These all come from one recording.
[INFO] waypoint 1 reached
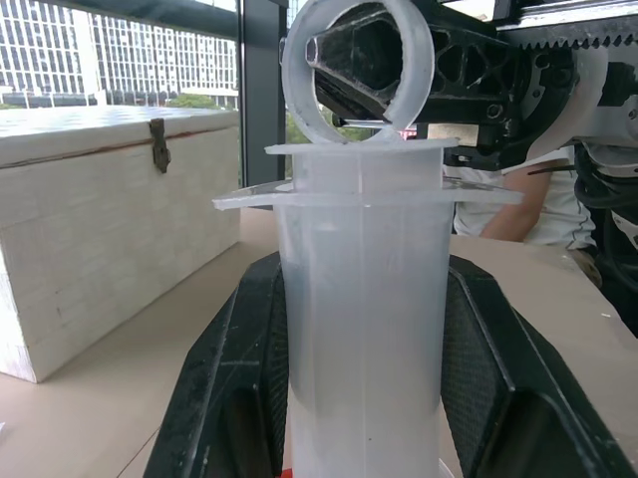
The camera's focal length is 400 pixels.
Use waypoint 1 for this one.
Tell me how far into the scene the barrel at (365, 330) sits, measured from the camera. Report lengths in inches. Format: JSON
{"estimate_in": 3.0}
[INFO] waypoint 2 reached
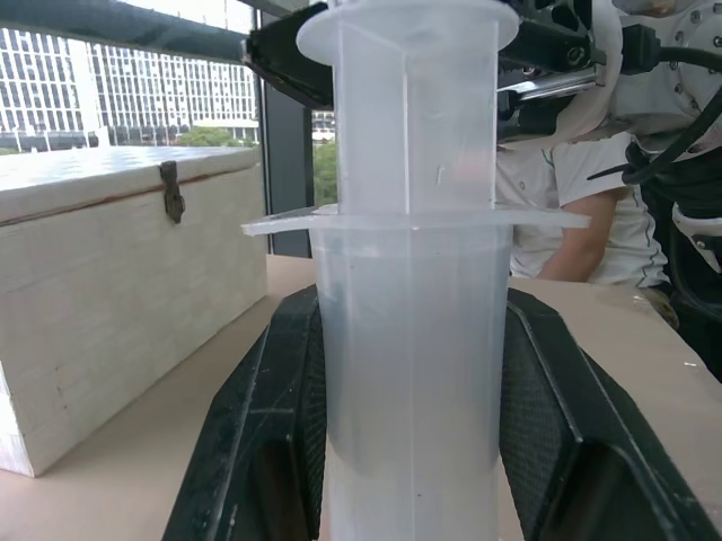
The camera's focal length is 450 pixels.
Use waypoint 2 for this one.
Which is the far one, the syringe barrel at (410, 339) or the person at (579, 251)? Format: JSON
{"estimate": "person"}
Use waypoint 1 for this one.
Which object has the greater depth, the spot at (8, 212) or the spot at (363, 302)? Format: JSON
{"estimate": "spot at (8, 212)"}
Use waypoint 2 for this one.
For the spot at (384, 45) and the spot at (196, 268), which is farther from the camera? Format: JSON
{"estimate": "spot at (196, 268)"}
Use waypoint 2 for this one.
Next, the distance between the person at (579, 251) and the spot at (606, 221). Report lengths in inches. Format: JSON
{"estimate_in": 3.2}
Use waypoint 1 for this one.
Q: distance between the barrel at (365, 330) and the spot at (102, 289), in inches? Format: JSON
{"estimate_in": 12.3}
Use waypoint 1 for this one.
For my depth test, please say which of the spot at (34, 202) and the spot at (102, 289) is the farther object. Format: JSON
{"estimate": "spot at (102, 289)"}
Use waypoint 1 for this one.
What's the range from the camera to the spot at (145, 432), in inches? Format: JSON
{"estimate_in": 9.7}
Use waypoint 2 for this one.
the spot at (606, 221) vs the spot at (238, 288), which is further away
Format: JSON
{"estimate": "spot at (606, 221)"}
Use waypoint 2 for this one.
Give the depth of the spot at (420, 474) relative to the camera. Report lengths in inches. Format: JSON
{"estimate_in": 3.2}
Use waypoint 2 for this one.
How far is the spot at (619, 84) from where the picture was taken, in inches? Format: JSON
{"estimate_in": 7.7}
